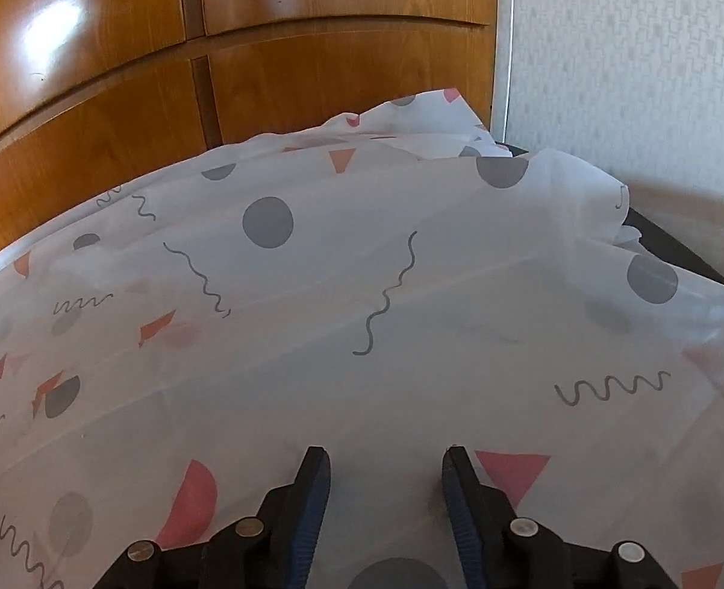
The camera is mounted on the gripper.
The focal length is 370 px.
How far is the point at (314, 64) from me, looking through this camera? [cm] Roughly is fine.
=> It's about 38 centimeters away.
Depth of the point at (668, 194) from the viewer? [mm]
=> Estimated at 283 millimeters.
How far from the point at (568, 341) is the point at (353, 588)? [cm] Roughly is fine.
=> Approximately 14 centimeters.
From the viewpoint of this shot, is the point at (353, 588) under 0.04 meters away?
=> no
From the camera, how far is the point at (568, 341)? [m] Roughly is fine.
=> It's roughly 0.16 meters from the lens.
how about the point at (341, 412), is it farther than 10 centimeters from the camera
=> yes
